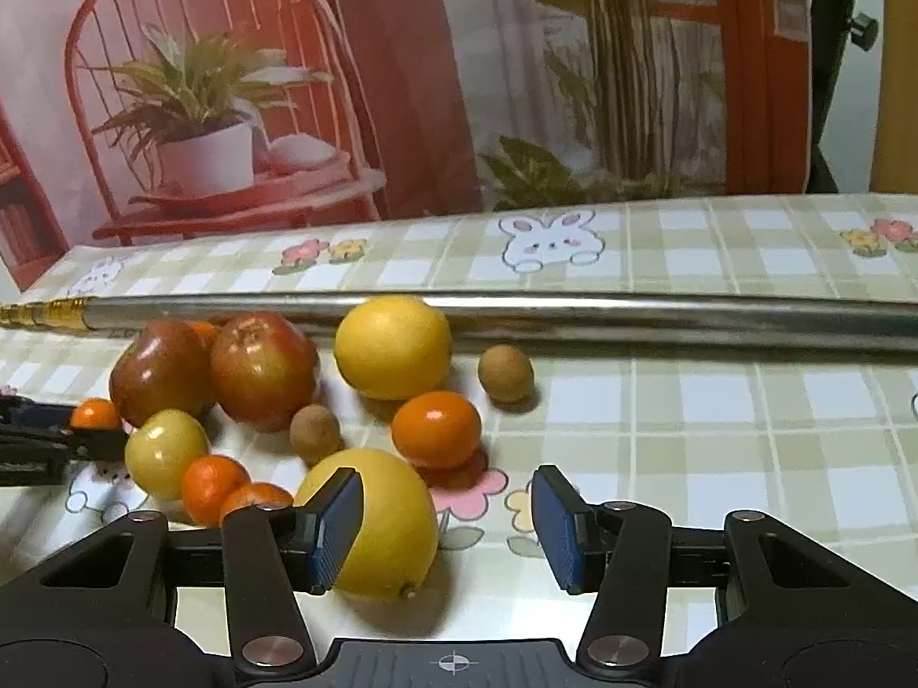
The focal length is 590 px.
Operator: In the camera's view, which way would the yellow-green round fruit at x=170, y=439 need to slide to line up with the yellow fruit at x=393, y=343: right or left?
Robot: right
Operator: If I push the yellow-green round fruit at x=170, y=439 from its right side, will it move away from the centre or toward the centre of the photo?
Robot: away from the centre
